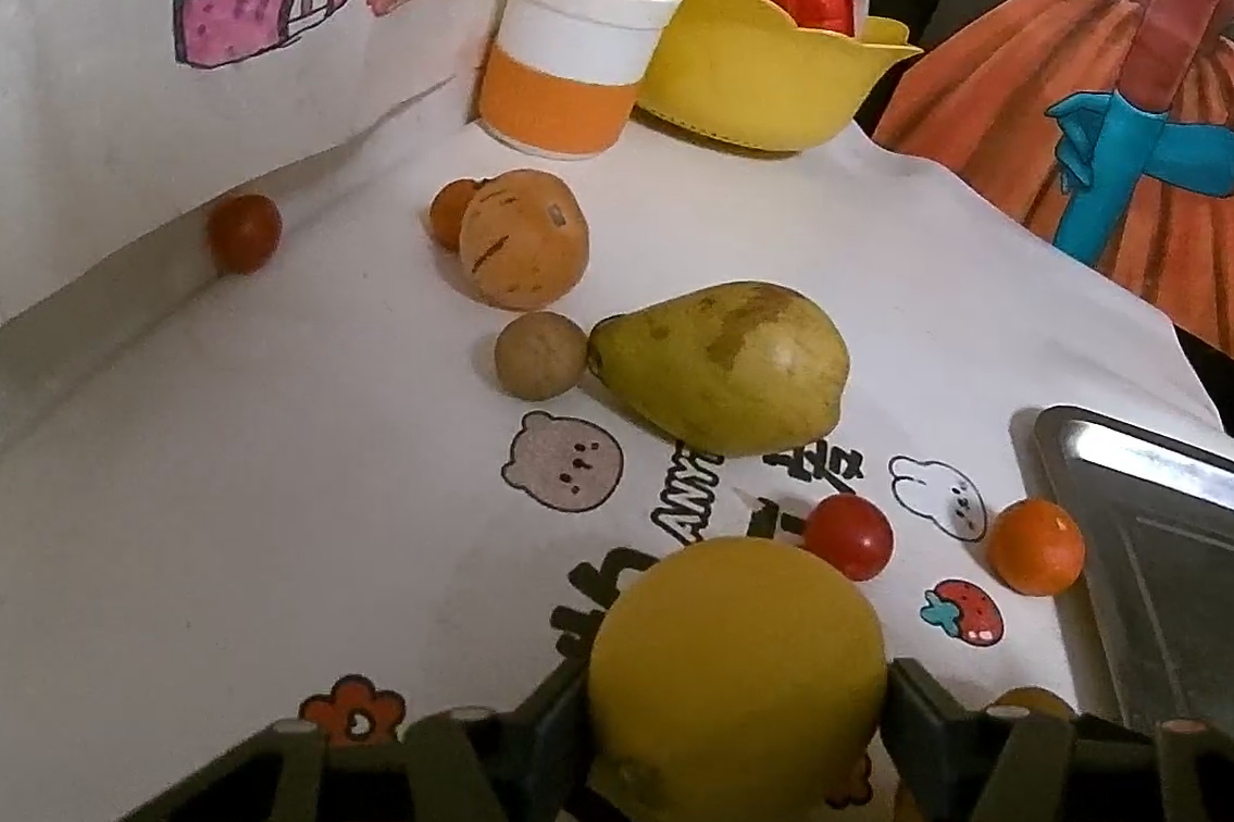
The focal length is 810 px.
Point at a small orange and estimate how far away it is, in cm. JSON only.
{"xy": [1035, 544], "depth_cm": 24.5}
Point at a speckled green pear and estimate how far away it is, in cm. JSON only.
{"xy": [726, 369], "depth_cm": 21.6}
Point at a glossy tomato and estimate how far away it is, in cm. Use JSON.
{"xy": [847, 536], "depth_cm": 21.7}
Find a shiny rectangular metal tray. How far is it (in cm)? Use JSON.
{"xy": [1210, 557], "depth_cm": 31.3}
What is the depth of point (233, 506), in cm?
16.5
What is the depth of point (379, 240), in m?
0.262
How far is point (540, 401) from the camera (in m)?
0.235
